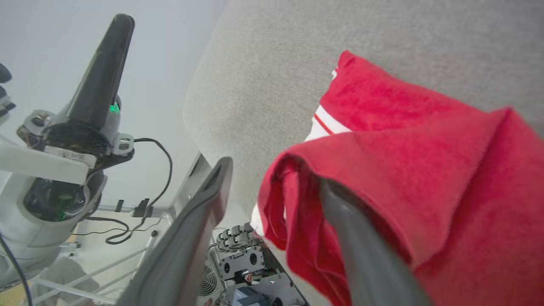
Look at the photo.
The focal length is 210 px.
how far between the spot at pixel x=300, y=45 and the spot at pixel x=47, y=97
(in cm)
Answer: Roughly 72.3 cm.
What's the z-distance of the spot at pixel x=439, y=63 from the camera? (in cm)
Answer: Roughly 14.5 cm.
what depth is the spot at pixel x=300, y=45 at
(in cm)
Answer: Roughly 25.7 cm.
